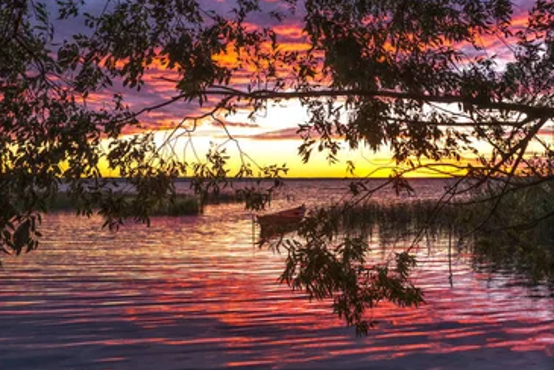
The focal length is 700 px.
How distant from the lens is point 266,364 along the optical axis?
1414 centimetres

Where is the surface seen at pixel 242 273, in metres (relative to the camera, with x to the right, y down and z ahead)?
(-1.40, 3.59, 28.19)

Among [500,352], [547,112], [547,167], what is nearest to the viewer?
[547,112]

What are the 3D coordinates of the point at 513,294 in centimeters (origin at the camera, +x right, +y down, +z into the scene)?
(755, 351, 2176)

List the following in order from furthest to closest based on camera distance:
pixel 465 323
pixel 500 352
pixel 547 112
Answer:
pixel 465 323 → pixel 500 352 → pixel 547 112

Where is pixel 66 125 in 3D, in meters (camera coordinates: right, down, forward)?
(-2.37, -0.67, 7.99)

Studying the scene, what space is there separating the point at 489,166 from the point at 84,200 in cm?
513

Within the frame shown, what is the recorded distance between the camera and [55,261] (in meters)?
31.3

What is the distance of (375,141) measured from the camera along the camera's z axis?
362 inches

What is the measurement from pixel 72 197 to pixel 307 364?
793cm

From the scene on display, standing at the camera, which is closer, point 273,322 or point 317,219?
point 317,219

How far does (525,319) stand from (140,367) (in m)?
10.1

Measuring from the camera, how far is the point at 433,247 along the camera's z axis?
118 feet

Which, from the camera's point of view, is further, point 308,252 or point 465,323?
point 465,323

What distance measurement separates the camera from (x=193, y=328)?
17819 mm

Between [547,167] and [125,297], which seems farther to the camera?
[125,297]

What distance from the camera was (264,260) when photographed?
108ft

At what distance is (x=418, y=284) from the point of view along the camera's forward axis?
24060 millimetres

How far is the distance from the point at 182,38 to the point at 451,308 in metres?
14.1

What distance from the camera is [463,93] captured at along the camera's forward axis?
8.48 meters

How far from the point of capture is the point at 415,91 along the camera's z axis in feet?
29.0

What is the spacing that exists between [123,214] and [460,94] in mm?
4331

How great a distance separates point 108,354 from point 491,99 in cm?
1020
